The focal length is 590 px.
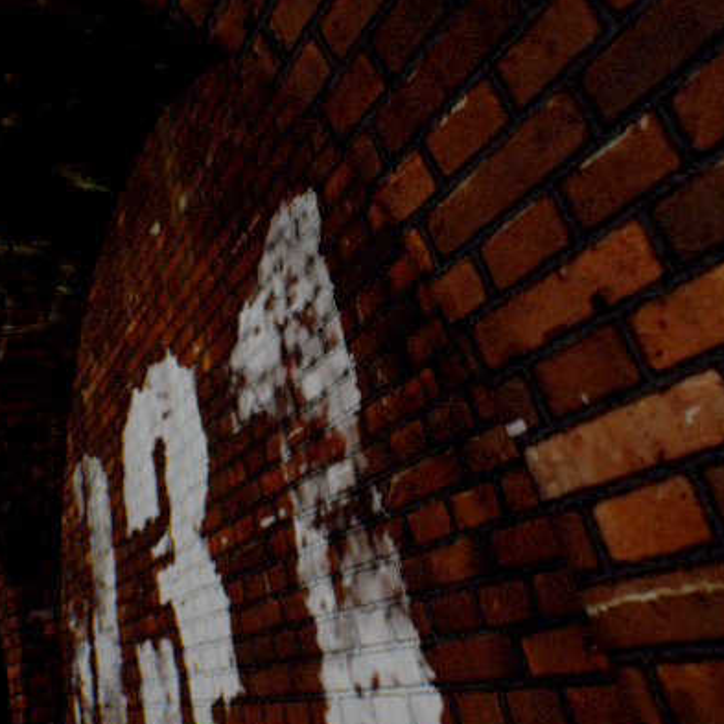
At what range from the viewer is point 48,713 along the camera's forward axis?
4.24 m

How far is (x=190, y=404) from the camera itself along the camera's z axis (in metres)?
2.52

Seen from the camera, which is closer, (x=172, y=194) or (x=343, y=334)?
(x=343, y=334)

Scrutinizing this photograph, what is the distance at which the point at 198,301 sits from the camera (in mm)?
2463

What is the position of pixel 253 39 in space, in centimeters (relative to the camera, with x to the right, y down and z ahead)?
(-19, -58, 105)

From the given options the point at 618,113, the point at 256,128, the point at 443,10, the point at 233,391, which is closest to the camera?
the point at 618,113

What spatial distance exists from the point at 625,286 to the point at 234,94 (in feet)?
6.34

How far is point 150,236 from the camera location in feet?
9.78

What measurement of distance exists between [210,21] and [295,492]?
1.25m

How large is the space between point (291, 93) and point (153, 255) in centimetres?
208

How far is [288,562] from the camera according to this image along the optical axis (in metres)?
1.86

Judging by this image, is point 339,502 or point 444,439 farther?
point 339,502

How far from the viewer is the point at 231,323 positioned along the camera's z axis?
86.6 inches

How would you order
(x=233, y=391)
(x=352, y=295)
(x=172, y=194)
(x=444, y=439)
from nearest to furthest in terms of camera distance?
1. (x=444, y=439)
2. (x=352, y=295)
3. (x=233, y=391)
4. (x=172, y=194)

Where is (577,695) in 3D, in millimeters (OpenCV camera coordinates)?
(372, 564, 1017)

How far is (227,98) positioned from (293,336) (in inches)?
41.0

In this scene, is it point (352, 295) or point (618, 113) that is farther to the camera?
point (352, 295)

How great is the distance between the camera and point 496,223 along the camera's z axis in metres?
0.78

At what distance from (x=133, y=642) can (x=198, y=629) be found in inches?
34.1

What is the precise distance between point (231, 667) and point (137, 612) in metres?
1.07

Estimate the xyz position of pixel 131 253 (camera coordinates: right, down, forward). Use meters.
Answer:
(-1.17, -0.58, 3.23)

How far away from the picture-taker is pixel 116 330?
344 cm

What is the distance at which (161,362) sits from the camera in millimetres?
2828
